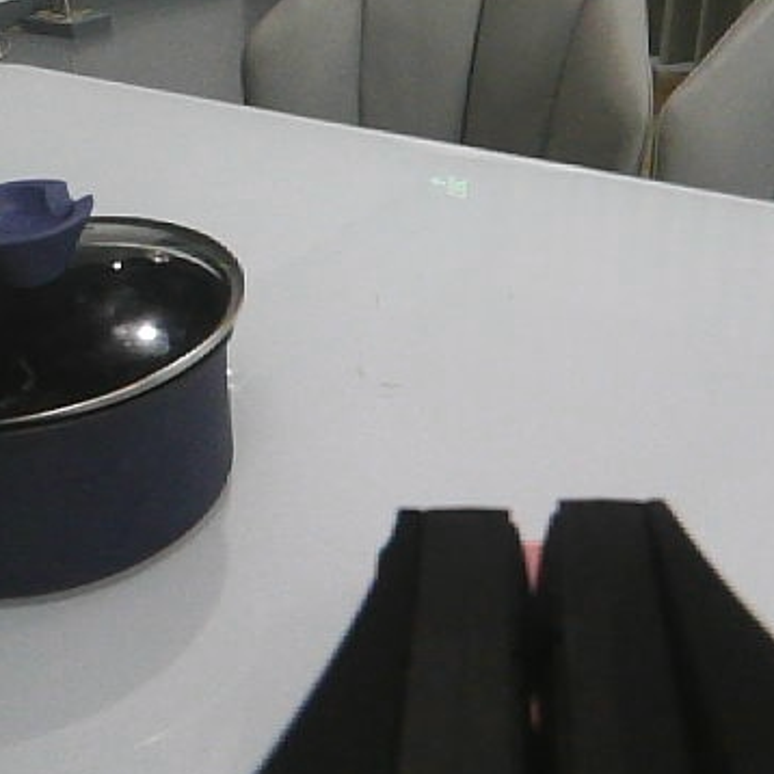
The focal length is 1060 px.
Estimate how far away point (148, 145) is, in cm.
93.4
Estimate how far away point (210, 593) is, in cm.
44.3
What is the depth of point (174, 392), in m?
0.421
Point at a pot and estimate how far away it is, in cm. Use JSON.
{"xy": [27, 411], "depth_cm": 40.2}
